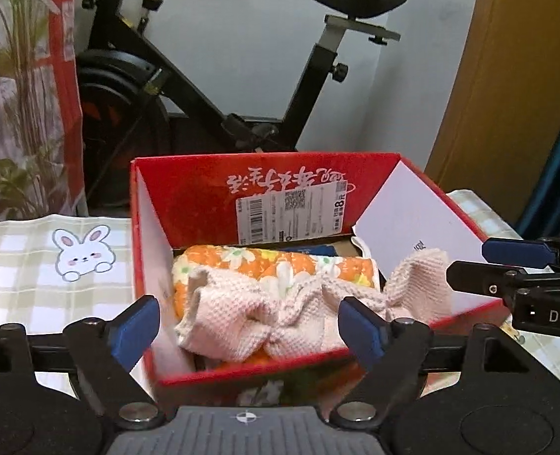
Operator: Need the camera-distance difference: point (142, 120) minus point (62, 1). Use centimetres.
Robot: 35.0 cm.
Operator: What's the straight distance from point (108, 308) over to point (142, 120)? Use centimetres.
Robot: 75.4 cm.
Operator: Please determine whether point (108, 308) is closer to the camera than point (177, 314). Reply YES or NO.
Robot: NO.
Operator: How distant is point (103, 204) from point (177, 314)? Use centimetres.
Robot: 95.9 cm.
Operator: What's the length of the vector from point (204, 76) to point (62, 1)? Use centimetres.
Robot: 60.2 cm.
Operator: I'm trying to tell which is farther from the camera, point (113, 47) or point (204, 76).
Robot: Point (204, 76).
